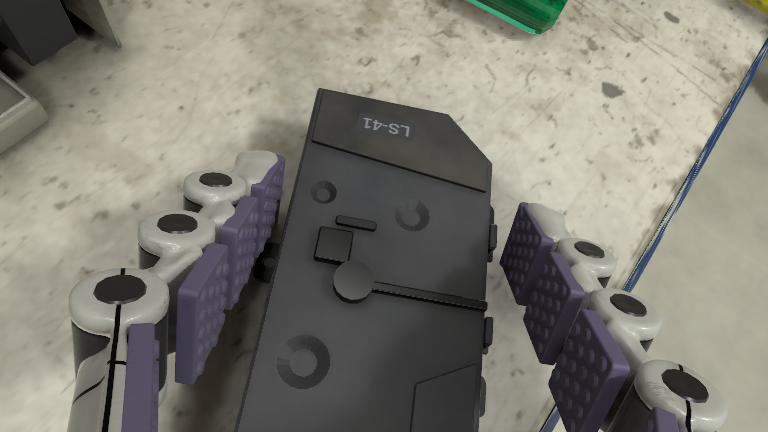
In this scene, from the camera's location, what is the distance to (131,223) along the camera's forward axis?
0.17m

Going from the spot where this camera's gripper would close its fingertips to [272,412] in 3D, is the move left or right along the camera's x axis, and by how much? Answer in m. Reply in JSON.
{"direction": "left", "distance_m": 0.031}

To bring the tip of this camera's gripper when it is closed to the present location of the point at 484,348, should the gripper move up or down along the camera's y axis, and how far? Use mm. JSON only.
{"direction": "down", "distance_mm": 32}

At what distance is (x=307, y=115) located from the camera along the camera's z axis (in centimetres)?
19.8

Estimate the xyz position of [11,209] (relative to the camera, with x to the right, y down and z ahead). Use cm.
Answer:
(-11.7, -0.2, 16.7)

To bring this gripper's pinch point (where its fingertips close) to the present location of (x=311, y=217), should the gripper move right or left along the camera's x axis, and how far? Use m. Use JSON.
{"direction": "left", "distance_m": 0.025}

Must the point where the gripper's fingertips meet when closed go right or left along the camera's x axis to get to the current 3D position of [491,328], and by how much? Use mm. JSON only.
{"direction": "right", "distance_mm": 26}

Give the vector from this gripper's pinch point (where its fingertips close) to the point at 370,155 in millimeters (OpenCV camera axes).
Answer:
(-8, -24, 13)

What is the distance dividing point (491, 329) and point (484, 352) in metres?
0.01

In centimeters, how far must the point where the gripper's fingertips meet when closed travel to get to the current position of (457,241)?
1.9

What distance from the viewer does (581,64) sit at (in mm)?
231

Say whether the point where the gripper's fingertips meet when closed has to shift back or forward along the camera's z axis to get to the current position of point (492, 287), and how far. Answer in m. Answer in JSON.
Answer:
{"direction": "forward", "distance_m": 0.030}

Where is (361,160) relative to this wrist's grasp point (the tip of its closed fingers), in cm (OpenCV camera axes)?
(-1.1, -2.3, 1.4)

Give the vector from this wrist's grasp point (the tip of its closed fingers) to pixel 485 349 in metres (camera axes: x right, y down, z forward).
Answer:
(0.026, 0.033, 0.005)

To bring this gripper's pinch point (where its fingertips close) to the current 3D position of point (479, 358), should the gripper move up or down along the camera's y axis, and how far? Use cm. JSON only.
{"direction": "down", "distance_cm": 3.3}

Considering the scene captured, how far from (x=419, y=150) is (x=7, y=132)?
0.428 feet

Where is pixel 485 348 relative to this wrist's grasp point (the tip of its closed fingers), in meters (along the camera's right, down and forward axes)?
(0.025, 0.031, -0.001)

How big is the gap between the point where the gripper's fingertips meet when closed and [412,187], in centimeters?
2.0

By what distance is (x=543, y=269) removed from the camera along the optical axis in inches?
5.28
